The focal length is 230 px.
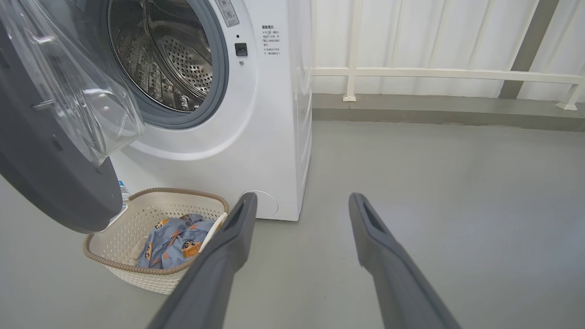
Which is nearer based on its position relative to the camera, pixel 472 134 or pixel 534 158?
pixel 534 158

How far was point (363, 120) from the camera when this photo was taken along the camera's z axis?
1.199 metres

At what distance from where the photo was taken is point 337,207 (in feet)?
2.316

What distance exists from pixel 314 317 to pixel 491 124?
1223 mm

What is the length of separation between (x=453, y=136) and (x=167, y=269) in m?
1.183

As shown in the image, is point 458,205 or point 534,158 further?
point 534,158

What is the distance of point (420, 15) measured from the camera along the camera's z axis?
3.352ft

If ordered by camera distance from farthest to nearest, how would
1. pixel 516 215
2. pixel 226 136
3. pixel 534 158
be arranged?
1. pixel 534 158
2. pixel 516 215
3. pixel 226 136

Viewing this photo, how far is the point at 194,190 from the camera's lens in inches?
24.61

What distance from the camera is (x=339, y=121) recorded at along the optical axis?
1209 mm

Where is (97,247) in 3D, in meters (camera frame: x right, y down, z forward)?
(-0.419, 0.179, 0.494)

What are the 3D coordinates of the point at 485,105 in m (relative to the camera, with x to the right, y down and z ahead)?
(0.963, -0.293, 1.131)

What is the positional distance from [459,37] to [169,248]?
1.398m

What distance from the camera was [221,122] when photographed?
1.670 ft

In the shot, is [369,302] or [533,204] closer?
[369,302]

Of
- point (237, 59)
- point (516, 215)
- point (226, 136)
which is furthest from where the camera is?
point (516, 215)

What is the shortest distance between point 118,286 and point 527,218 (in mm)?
1070

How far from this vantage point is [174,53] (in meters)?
0.713

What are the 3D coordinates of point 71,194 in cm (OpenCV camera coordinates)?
(-23.1, 3.1, 23.8)

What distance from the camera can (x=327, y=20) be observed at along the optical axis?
108.4 cm

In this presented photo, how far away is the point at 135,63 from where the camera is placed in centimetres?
61.1

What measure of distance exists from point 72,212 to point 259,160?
13.26 inches

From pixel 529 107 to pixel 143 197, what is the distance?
5.476ft
